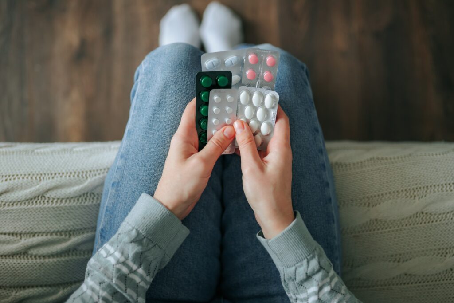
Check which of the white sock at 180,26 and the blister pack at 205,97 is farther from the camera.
The white sock is farther.
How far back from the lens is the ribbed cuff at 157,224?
Approximately 0.515 m.
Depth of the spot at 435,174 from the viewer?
That's 0.630 m.
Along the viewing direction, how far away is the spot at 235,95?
Somewhere near 0.558 m.
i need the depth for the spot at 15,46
0.925 m from the camera.
